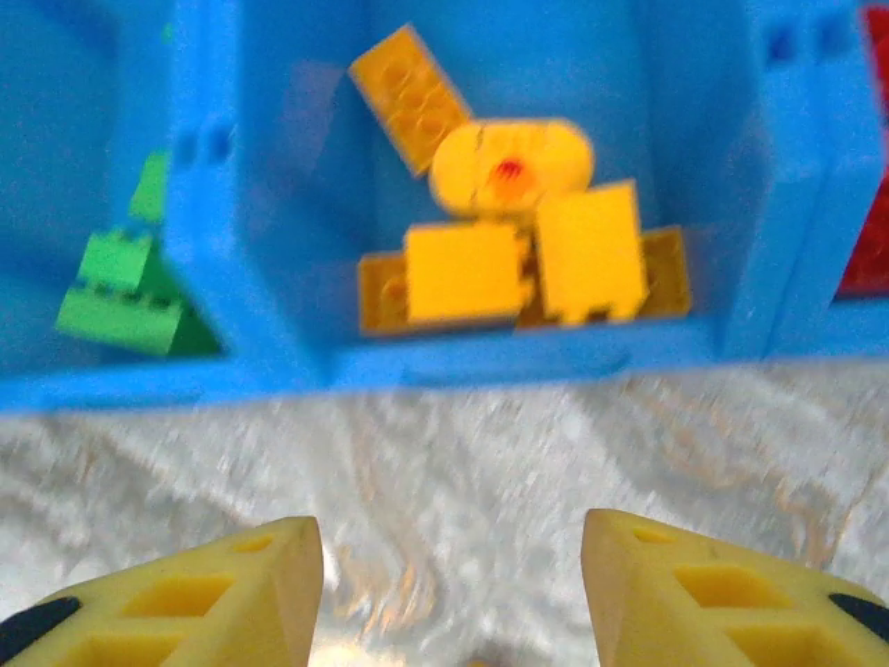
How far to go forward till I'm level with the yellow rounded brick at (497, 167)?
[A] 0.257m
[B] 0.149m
[B]
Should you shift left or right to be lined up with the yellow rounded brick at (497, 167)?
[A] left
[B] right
[B]
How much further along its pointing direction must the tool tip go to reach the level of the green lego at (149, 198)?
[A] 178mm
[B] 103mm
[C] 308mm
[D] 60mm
[A]
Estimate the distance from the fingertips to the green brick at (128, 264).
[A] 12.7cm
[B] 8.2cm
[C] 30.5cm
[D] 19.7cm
[D]
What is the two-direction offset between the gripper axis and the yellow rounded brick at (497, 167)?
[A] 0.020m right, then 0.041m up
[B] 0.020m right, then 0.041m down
[A]
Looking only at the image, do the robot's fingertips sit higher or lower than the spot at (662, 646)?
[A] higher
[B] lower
[A]
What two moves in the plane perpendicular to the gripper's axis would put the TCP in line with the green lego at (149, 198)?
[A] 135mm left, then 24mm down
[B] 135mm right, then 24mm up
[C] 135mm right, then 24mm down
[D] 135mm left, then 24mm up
[D]
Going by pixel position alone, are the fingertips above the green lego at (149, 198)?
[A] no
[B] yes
[A]
